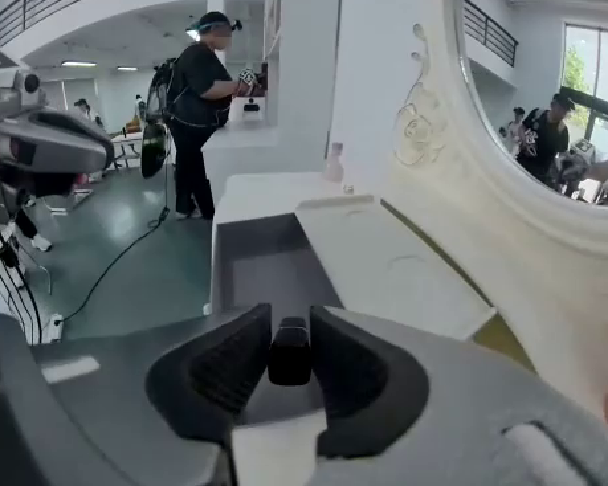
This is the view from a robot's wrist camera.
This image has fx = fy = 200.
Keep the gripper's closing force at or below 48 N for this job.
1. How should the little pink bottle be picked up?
Gently, keeping it upright.
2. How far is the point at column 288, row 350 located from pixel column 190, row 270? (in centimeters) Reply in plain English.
Roughly 138.0 cm in a straight line.
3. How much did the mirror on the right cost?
The photo can't tell me that.
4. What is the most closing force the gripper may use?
48 N
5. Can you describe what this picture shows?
A gripper with black fingers is held over an open drawer in a white dressing table with an ornate mirror, while a person in dark clothes stands at a counter in the bright room behind.
